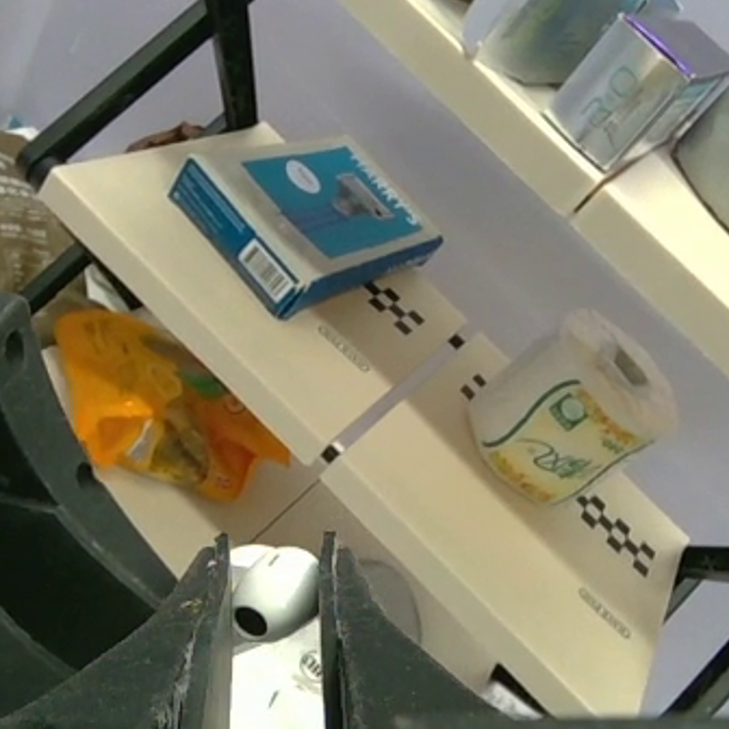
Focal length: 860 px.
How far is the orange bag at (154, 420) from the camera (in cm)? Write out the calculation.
Real size: about 19.5 cm
Opposite edges: (56, 322), (231, 497)
Size in the image = sqrt((231 - 56)^2 + (497 - 322)^2) = 247 px
Depth = focal length * real size / size in the image = 860 * 19.5 / 247 = 67.9 cm
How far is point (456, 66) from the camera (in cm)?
36.0
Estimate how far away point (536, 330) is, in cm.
72.6
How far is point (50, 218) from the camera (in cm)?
76.3
